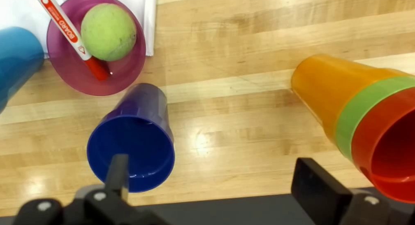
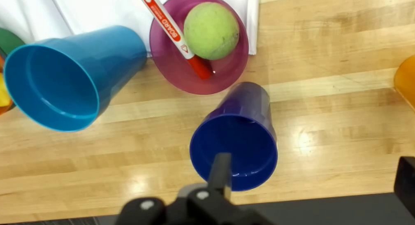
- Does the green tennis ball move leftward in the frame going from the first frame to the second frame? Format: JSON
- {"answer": "no"}
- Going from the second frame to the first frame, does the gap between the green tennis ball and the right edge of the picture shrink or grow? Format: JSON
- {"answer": "grow"}
